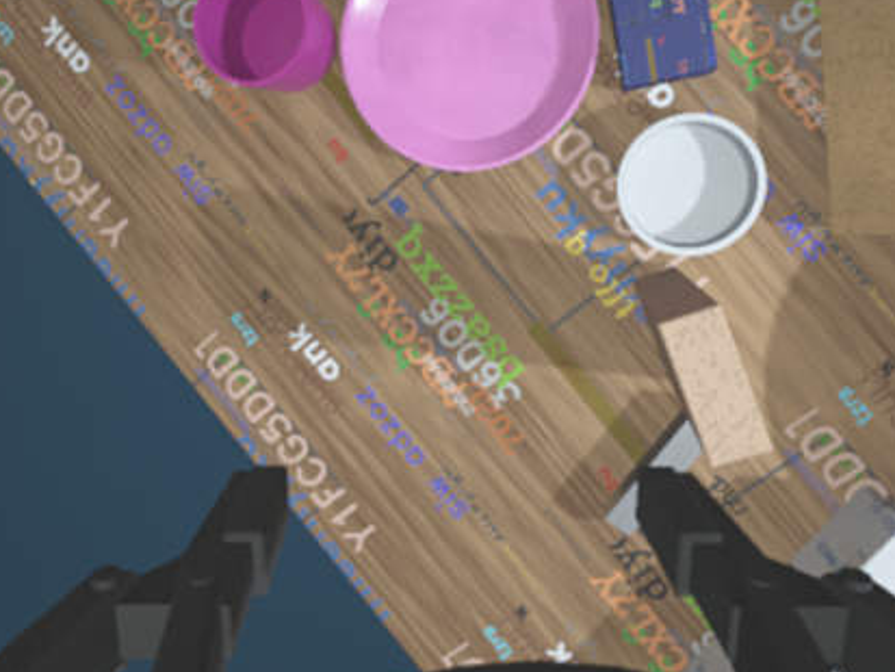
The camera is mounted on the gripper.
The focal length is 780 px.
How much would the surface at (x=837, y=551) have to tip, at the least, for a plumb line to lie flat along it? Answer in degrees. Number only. 0
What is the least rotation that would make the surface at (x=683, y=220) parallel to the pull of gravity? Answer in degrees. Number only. 90
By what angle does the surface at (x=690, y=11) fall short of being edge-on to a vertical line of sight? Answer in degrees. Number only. 90
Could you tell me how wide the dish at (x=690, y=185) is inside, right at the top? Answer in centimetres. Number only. 7
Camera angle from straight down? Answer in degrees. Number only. 14
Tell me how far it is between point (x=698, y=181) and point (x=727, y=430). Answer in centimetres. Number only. 17
